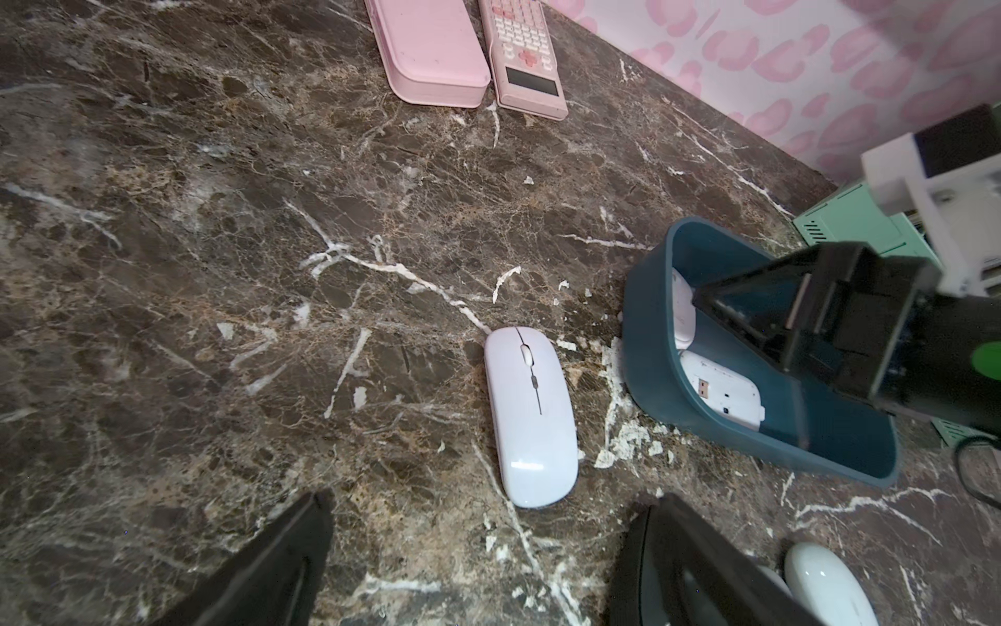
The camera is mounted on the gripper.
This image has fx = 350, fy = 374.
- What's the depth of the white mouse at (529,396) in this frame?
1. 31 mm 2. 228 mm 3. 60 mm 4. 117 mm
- 2
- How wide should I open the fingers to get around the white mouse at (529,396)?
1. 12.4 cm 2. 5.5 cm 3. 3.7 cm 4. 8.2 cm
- 2
